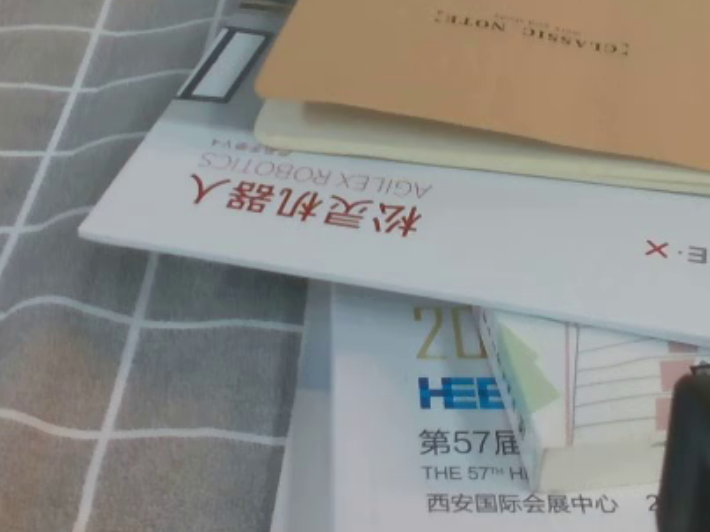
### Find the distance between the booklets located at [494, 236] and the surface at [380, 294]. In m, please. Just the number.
0.035

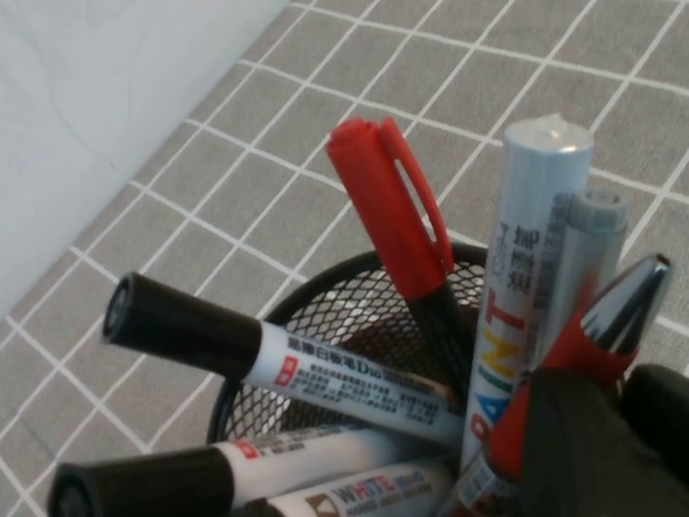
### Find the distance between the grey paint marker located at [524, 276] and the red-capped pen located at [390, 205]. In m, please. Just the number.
0.033

